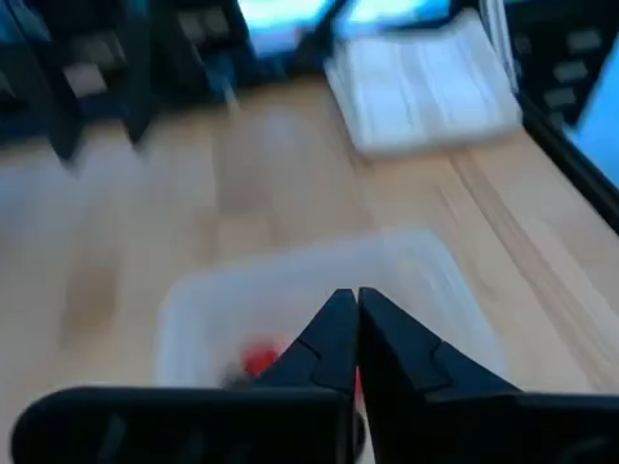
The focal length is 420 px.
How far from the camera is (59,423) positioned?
35 millimetres

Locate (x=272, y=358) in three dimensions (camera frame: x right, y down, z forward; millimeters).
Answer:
(-25, 88, 290)

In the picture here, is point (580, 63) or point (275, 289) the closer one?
point (275, 289)

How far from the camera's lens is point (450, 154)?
419 millimetres

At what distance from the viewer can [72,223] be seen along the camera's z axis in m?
0.425

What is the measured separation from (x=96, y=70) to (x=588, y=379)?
387mm

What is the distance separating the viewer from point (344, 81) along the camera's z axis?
0.479 metres

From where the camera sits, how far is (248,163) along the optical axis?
1.477 ft

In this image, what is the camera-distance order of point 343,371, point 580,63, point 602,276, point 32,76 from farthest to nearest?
point 580,63
point 602,276
point 32,76
point 343,371

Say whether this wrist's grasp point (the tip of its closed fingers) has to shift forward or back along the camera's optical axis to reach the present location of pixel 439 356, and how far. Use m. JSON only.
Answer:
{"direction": "back", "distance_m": 0.040}

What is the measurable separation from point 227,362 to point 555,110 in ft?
2.028

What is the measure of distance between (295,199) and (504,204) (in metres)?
0.192

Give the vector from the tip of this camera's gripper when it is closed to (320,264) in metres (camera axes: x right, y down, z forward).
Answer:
(-0.003, 0.008, 0.244)

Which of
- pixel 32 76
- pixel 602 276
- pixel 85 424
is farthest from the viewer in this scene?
pixel 602 276

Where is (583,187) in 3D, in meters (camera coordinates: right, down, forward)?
(0.248, -0.040, 0.369)

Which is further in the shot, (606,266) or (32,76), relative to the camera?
(606,266)

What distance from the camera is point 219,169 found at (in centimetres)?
45.0

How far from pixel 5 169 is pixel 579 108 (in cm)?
80.2

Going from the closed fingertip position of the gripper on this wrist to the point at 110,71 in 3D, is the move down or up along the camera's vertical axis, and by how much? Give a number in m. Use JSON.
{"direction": "up", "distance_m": 0.129}

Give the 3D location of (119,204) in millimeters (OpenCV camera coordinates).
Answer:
(-196, -29, 433)

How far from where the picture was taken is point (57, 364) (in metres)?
0.326

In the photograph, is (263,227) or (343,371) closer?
(343,371)

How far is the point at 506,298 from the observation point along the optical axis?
0.311 meters

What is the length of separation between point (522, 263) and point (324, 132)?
24.9 cm

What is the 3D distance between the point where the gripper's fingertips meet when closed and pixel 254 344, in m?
0.223

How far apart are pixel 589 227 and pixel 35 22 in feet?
1.416

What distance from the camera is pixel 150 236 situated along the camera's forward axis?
0.400m
